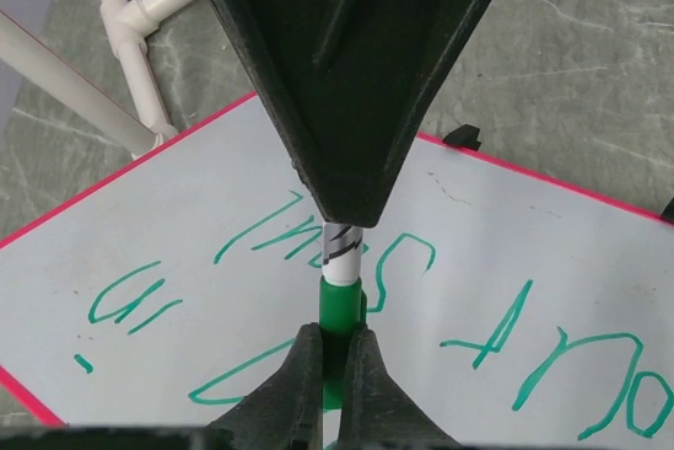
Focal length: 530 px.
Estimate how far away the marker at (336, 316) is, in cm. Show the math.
True size ~ 1.2 cm
Endpoints: (319, 316), (365, 316)
Apparent size = 365 - 319 = 46 px
Distance from the camera = focal length * true size / apparent size = 530 * 1.2 / 46 = 13.8 cm
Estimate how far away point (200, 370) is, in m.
0.256
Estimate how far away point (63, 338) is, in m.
0.272
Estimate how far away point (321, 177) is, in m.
0.111
